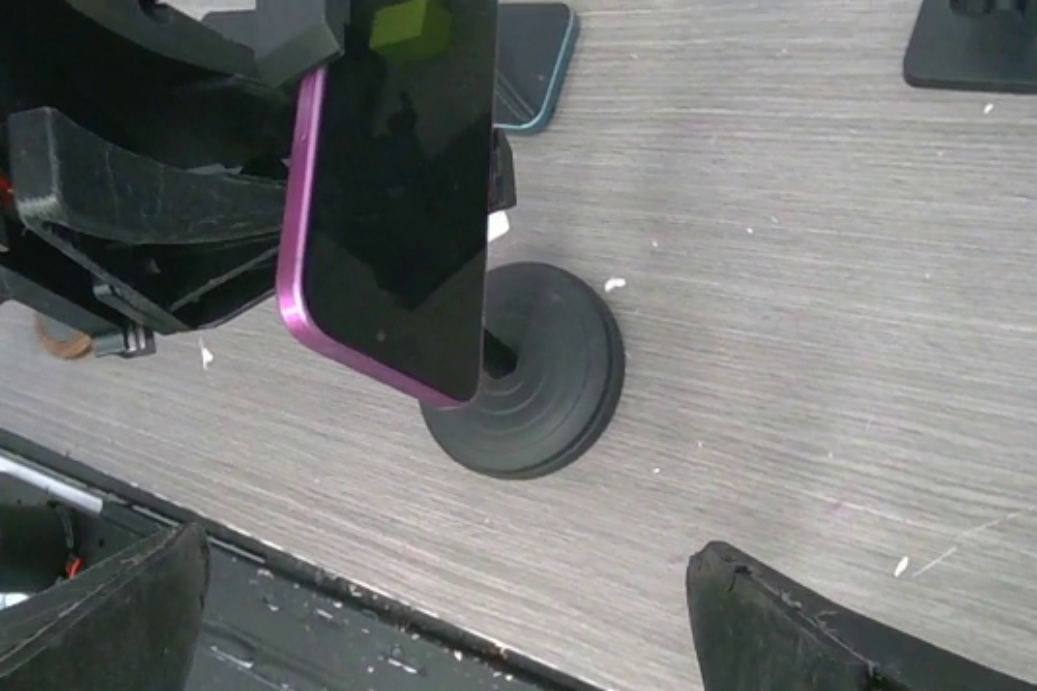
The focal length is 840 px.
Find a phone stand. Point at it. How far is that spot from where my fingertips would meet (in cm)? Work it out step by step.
Where the fingertips would meet: at (442, 558), depth ≈ 14.9 cm
Phone stand: at (513, 436), depth ≈ 42.2 cm
Forward = object depth − fingertip depth = 42.2 − 14.9 = 27.3 cm
Right of the fingertips ≈ 3.0 cm
Down from the fingertips ≈ -3.0 cm
Straight-line distance = √(forward² + right² + down²) = √(27.3² + 3.0² + (-3.0)²) = 27.6 cm
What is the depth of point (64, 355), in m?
0.619
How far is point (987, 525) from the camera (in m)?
0.330
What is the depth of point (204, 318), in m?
0.259
